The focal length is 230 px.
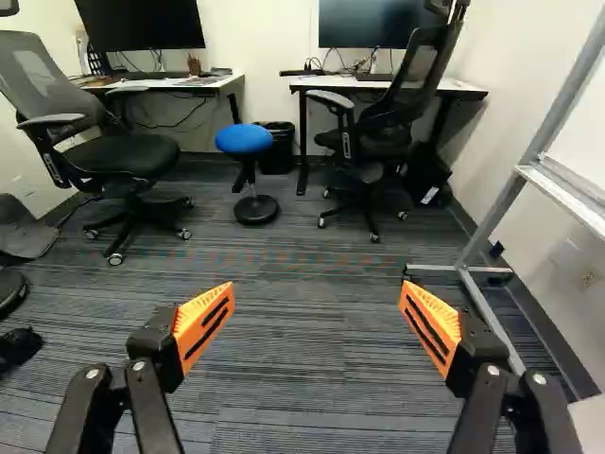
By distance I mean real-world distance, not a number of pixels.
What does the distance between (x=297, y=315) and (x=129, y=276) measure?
0.958 meters

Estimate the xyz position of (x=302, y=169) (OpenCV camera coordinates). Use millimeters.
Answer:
(-76, -597, 2013)

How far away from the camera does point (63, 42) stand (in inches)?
58.32

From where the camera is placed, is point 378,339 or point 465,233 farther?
point 465,233

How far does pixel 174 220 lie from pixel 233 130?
80.1cm

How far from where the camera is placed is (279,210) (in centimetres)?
171.3

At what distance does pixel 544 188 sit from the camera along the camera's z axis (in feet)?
2.190

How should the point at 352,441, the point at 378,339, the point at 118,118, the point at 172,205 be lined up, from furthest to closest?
the point at 172,205 → the point at 118,118 → the point at 378,339 → the point at 352,441

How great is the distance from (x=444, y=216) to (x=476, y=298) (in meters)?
0.823

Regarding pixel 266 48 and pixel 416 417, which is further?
pixel 266 48

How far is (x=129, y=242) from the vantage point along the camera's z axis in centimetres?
142.0

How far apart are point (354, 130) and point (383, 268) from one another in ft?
2.491

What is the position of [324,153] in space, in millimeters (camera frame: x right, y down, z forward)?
(142, -831, 2258)

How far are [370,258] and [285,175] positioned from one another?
1.210 meters

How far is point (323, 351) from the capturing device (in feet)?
3.111

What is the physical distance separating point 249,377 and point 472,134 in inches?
76.14

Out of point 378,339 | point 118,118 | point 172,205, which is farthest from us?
point 172,205

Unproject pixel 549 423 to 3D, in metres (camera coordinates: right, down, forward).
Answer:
(0.089, 0.070, 0.078)

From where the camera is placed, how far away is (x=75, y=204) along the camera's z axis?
171.1 centimetres

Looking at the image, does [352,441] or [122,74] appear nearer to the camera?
[352,441]

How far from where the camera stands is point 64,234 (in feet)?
4.821

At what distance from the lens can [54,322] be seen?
1012 mm

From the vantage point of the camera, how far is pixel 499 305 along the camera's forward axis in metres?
1.113
